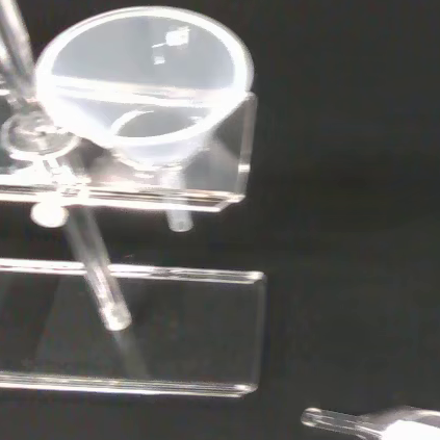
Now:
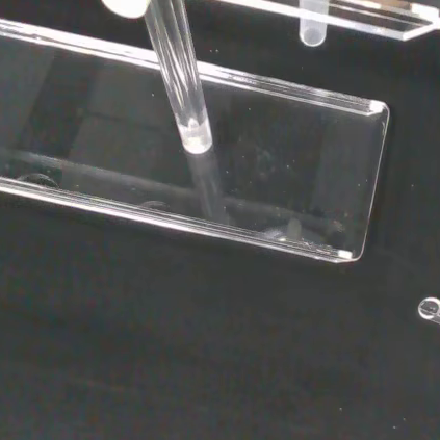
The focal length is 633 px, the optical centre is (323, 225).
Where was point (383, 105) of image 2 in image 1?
[261, 274]
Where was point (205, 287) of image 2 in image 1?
[131, 434]
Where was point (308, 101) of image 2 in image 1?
[203, 280]
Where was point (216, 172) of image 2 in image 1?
[135, 342]
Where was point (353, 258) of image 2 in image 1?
[250, 390]
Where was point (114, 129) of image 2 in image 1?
[53, 324]
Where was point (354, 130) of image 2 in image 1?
[241, 295]
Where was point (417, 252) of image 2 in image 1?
[299, 377]
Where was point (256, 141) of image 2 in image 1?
[165, 315]
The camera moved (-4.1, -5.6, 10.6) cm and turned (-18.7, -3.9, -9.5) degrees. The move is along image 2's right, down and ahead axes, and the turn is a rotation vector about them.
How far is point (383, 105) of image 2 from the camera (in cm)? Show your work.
Match in image 1: (261, 274)
Lens distortion: small
With the camera's turn undone = (261, 274) rotated by (18.7, 3.9, 9.5) degrees = (313, 57)
Shift in x = 313 − 383 = -70 px
Pixels from centre = 313 − 323 = -10 px
Depth = (focal length × move right − pixels from centre × move ahead) ÷ shift = (633 × (-4.1) − (-10) × 10.6) ÷ (-70) = (-2595.3 − (-106)) ÷ (-70) = -2489.3 ÷ (-70) = 35.6 cm
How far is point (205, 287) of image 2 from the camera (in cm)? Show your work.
Match in image 1: (131, 434)
Lens distortion: small
With the camera's turn undone = (131, 434) rotated by (18.7, 3.9, 9.5) degrees = (171, 191)
Shift in y = 191 − 287 = -96 px
Pixels from centre = 191 − 225 = -34 px
Depth = (focal length × move down − pixels from centre × move ahead) ÷ shift = (633 × (-5.6) − (-34) × 10.6) ÷ (-96) = (-3544.8 − (-360.4)) ÷ (-96) = -3184.4 ÷ (-96) = 33.2 cm
